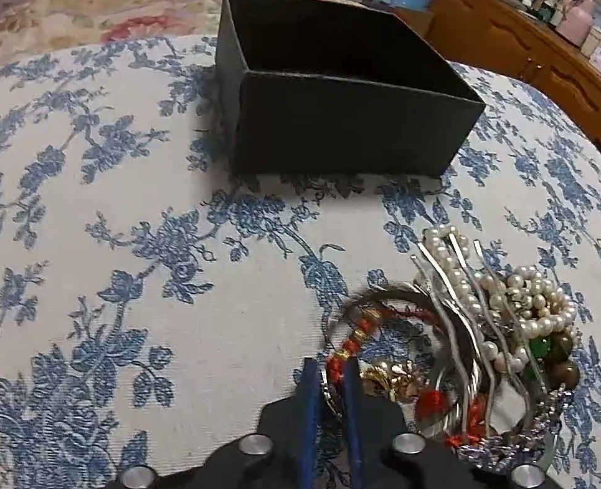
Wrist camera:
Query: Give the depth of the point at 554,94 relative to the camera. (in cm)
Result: Approximately 113.2 cm
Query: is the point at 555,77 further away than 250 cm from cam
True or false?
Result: False
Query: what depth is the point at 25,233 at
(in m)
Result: Approximately 0.141 m
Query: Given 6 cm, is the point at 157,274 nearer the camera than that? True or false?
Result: False
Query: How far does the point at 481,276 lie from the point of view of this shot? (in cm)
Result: Approximately 15.6 cm
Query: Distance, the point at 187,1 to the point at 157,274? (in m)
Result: Approximately 1.217 m
